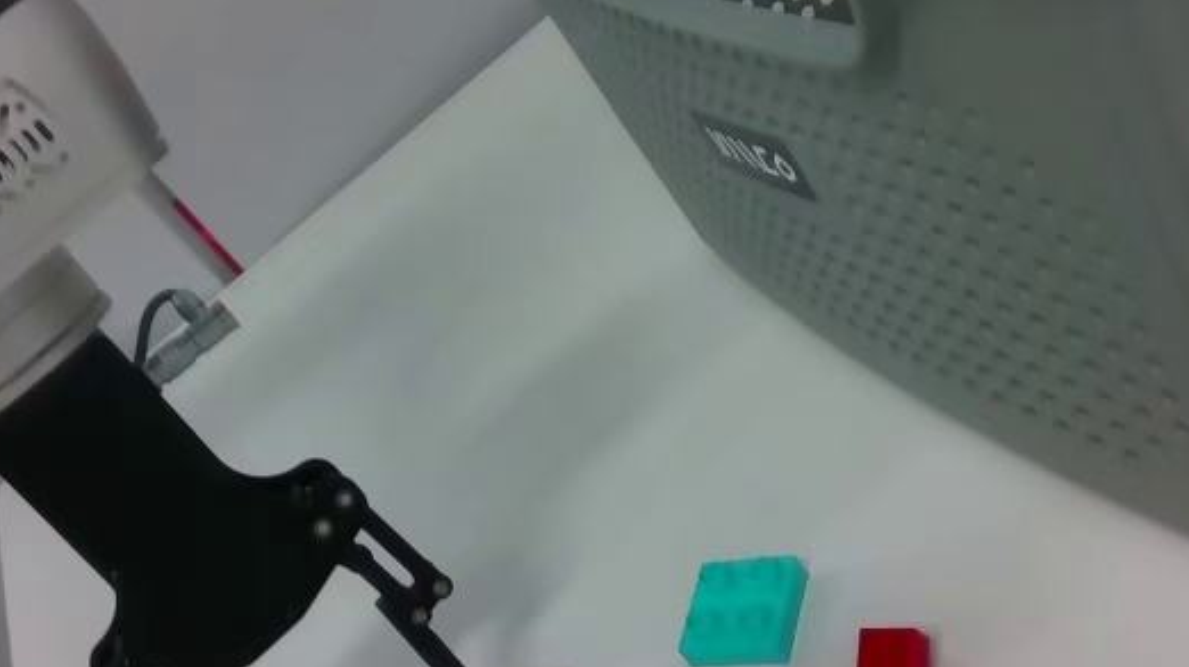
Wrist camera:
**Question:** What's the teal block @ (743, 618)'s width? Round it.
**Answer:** 0.03 m.

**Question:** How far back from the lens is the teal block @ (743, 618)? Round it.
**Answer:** 0.39 m.

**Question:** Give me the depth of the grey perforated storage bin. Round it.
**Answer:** 0.28 m.

